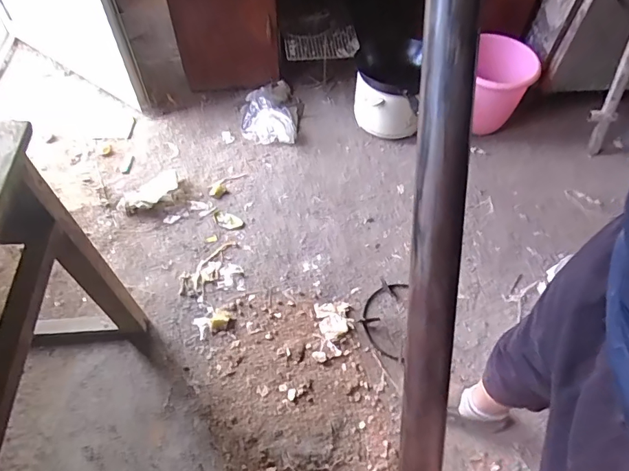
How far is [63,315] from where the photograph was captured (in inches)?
47.65

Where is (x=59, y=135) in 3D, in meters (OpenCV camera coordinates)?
(-0.878, -0.345, 1.555)

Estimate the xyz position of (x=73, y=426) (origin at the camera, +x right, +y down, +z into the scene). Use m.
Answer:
(-0.560, 0.445, 1.051)

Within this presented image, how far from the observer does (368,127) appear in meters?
1.48

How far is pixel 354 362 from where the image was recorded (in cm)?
113.8

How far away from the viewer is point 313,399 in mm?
1077

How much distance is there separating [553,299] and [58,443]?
1.08m

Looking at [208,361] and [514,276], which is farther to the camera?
[514,276]

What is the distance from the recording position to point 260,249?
131.0 cm

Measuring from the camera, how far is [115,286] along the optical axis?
1015mm

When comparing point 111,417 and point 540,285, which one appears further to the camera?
point 540,285

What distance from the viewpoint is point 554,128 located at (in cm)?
152.4

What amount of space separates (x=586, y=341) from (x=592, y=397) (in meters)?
0.06

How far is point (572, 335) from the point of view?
552 mm

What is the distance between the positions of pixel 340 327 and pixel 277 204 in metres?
0.44

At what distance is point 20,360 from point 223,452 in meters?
0.52

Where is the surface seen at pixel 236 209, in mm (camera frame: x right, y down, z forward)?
(-237, -79, 1377)

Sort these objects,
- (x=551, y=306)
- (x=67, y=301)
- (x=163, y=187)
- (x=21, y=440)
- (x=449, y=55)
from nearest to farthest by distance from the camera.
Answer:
(x=449, y=55) → (x=551, y=306) → (x=21, y=440) → (x=67, y=301) → (x=163, y=187)

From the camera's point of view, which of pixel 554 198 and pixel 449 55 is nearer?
pixel 449 55

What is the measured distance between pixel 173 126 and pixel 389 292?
3.060ft

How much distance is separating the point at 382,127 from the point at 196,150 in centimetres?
62.7

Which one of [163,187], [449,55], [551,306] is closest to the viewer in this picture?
[449,55]

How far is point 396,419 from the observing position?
3.485 feet
